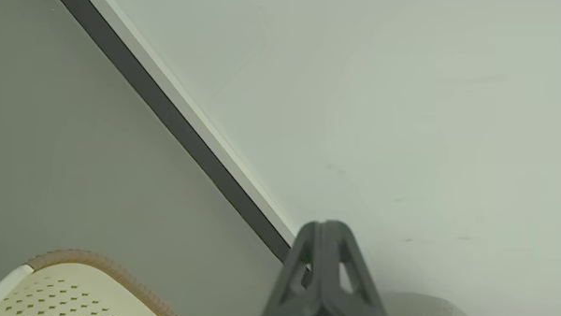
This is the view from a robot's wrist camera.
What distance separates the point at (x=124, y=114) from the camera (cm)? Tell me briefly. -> It's about 69.7 cm away.
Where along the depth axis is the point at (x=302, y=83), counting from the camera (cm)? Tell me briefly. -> Close to 65.3 cm.
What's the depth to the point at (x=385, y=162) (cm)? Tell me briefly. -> I'd say 68.8 cm.
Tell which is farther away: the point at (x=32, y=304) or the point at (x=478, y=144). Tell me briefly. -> The point at (x=478, y=144), by depth.
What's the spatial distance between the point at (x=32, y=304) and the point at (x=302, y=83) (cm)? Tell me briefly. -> My estimate is 42.5 cm.
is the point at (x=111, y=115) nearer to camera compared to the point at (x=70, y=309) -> No
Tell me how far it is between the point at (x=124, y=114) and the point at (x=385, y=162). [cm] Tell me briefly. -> Roughly 39.5 cm.
